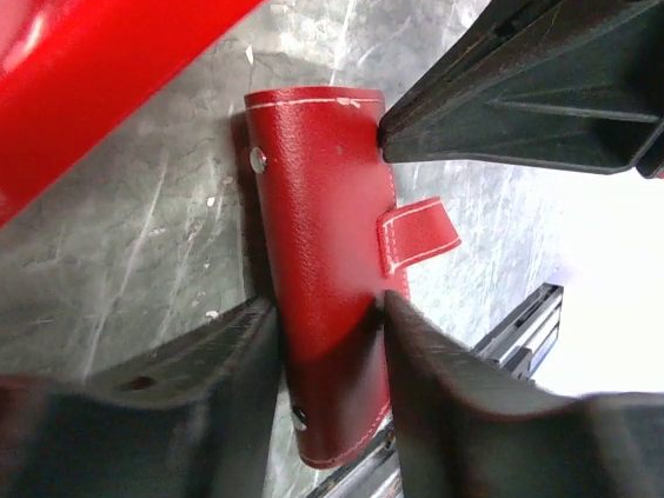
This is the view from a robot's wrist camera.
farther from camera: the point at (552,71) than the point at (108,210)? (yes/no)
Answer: yes
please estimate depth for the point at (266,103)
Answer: 11.4 centimeters
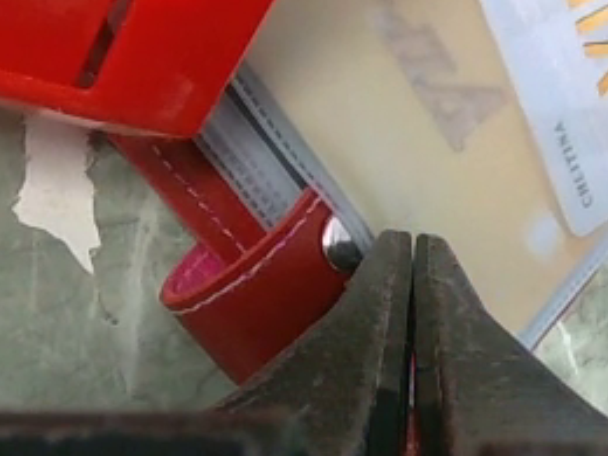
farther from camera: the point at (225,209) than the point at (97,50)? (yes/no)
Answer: yes
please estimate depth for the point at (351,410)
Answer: 8.2 centimeters
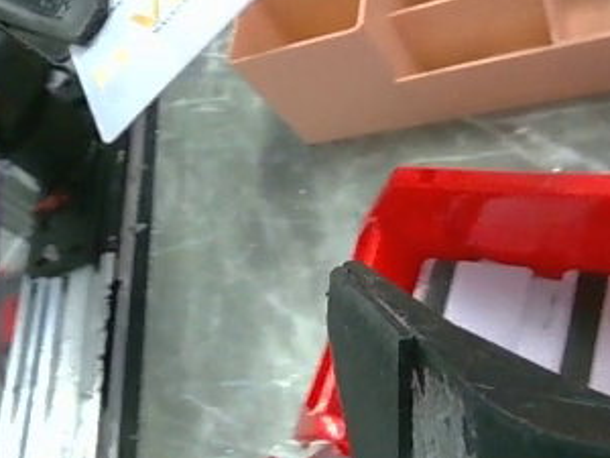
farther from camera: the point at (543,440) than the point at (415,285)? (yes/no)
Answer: no
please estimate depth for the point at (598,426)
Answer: 6.8 centimeters
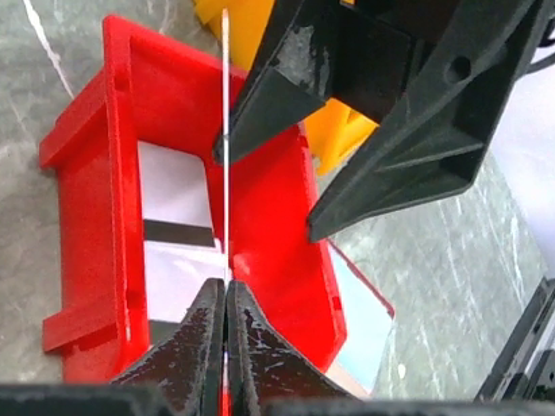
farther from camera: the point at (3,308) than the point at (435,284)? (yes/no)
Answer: no
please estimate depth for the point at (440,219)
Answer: 56.1 centimeters
